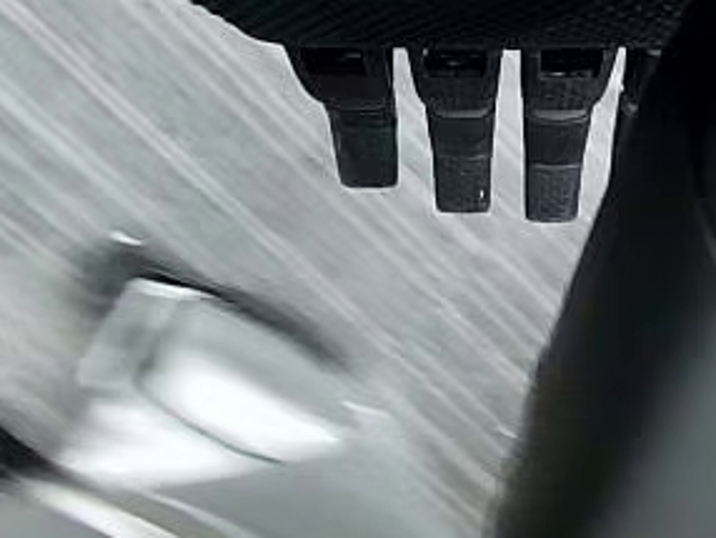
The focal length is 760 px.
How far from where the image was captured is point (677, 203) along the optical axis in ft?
0.21

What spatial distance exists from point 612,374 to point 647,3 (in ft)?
0.13

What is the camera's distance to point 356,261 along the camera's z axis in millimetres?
617

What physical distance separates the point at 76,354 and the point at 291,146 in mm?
213

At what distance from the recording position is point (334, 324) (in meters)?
0.62

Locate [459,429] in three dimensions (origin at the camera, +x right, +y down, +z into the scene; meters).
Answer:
(0.086, 0.133, 0.647)

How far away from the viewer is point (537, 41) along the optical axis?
88 mm

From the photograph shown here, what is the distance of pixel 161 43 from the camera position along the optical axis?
58.0cm

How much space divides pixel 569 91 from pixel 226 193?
499mm

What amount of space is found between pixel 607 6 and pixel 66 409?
0.60 meters

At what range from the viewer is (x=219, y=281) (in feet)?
2.01

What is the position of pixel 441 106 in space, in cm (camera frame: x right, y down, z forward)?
(1.6, -3.1, 14.1)

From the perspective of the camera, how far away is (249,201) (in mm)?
603

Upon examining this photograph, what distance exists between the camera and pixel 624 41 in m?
0.08

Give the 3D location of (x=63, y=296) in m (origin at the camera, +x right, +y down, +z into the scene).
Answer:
(-0.205, 0.016, 0.607)

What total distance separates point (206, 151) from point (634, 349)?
54.9 centimetres

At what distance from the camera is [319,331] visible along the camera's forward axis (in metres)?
0.62
